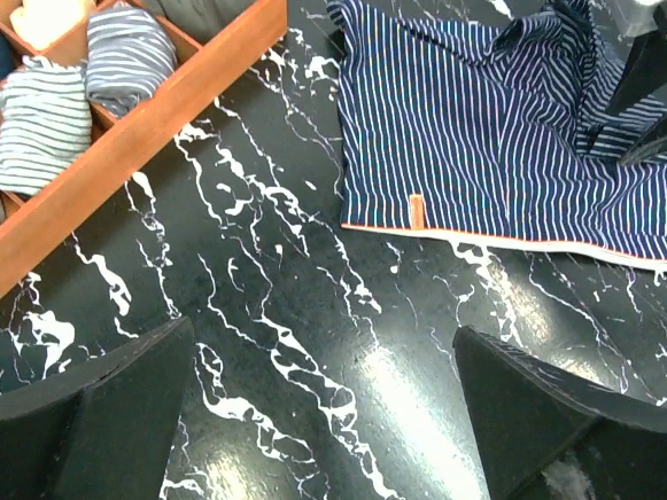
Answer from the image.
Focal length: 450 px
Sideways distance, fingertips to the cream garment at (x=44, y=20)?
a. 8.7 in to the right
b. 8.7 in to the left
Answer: b
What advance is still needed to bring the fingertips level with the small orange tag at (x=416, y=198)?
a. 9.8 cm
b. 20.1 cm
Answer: b
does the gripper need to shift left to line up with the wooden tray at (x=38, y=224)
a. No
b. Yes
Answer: b
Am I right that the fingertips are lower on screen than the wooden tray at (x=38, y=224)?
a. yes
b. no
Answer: a
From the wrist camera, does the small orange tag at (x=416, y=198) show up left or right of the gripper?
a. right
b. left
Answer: a
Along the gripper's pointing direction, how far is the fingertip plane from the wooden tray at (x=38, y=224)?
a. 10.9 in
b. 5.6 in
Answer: b
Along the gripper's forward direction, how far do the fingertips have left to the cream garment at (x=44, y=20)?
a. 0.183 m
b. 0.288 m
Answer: b
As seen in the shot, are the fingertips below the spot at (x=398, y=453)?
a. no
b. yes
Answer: a
